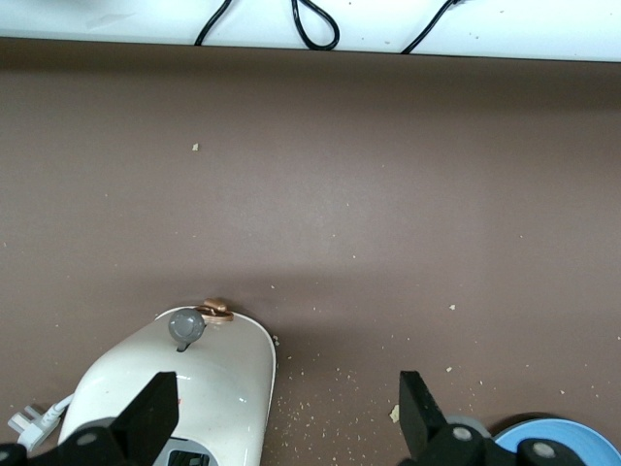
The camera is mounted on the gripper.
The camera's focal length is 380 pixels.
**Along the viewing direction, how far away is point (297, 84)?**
That's 40.6 cm.

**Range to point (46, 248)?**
I'd estimate 38.4 cm.

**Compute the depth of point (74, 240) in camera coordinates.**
The depth is 38.6 cm.

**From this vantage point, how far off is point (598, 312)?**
Close to 42.9 cm.

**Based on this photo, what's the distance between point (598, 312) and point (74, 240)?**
Estimated: 58.3 cm.

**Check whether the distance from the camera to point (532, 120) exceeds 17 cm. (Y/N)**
Y

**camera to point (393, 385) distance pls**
That's 41.0 cm.

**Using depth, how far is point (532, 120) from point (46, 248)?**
They're about 54.6 cm apart.

